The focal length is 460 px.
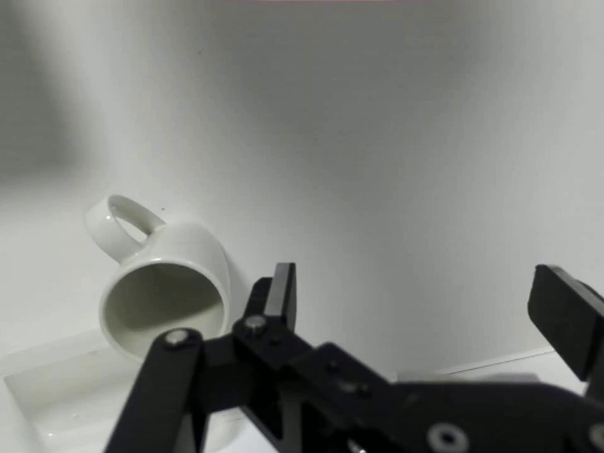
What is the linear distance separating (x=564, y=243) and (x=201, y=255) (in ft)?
1.074

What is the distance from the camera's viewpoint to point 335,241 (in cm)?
37.5

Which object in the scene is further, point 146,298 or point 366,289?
point 366,289

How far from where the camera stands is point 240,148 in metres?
0.338

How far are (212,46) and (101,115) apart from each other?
0.287 ft

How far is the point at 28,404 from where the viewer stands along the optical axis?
0.373 metres

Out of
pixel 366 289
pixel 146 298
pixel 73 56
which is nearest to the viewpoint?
pixel 73 56

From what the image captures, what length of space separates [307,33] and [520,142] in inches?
7.63

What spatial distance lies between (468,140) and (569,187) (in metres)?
0.112

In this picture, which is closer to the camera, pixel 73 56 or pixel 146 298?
pixel 73 56

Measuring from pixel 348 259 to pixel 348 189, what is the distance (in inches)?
2.38

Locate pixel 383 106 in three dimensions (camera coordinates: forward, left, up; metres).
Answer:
(0.342, -0.061, 0.091)

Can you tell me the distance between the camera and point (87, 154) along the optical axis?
32.6cm

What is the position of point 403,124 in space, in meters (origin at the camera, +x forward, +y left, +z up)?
(0.349, -0.078, 0.079)

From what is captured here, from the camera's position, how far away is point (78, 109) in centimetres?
31.5

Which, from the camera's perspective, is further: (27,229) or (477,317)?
(477,317)

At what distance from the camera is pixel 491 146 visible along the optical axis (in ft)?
1.201

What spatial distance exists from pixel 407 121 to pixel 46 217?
0.270 m

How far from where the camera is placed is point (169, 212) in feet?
1.137

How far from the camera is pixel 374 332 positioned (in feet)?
1.341

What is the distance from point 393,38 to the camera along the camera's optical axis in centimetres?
32.7

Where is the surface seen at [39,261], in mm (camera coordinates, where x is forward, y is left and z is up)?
(345, 188, -25)

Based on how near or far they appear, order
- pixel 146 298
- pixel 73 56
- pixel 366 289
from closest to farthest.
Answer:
pixel 73 56 → pixel 146 298 → pixel 366 289
